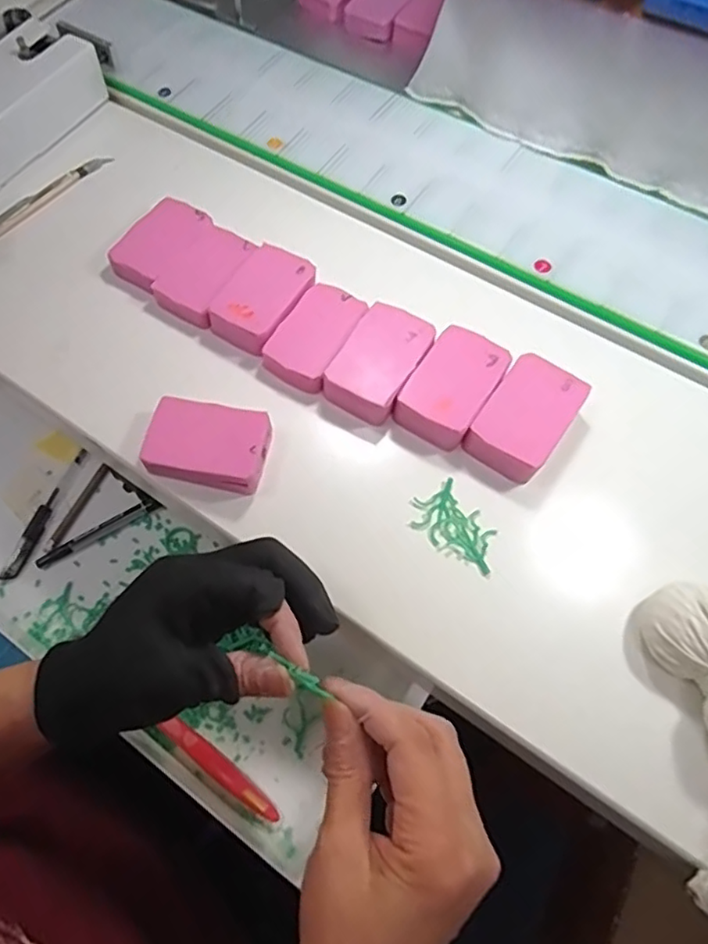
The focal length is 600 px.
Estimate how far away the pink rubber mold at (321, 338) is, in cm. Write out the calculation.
Opposite edges: (338, 288), (284, 381)
Real size ≈ 7.1 cm
Size in pixels = sqrt((338 - 284)^2 + (381 - 288)^2) = 108 px
Depth = focal length * real size / size in pixels = 600 * 7.1 / 108 = 39.4 cm
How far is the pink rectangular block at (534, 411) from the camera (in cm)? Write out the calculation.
Opposite edges: (559, 367), (492, 469)
Real size ≈ 7.4 cm
Size in pixels = sqrt((559 - 492)^2 + (469 - 367)^2) = 122 px
Depth = focal length * real size / size in pixels = 600 * 7.4 / 122 = 36.4 cm
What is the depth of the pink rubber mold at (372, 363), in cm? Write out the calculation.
Opposite edges: (406, 312), (345, 411)
Real size ≈ 7.4 cm
Size in pixels = sqrt((406 - 345)^2 + (411 - 312)^2) = 116 px
Depth = focal length * real size / size in pixels = 600 * 7.4 / 116 = 38.3 cm
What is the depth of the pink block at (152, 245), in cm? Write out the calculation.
Opposite edges: (188, 204), (123, 280)
Real size ≈ 7.3 cm
Size in pixels = sqrt((188 - 123)^2 + (280 - 204)^2) = 100 px
Depth = focal length * real size / size in pixels = 600 * 7.3 / 100 = 43.8 cm
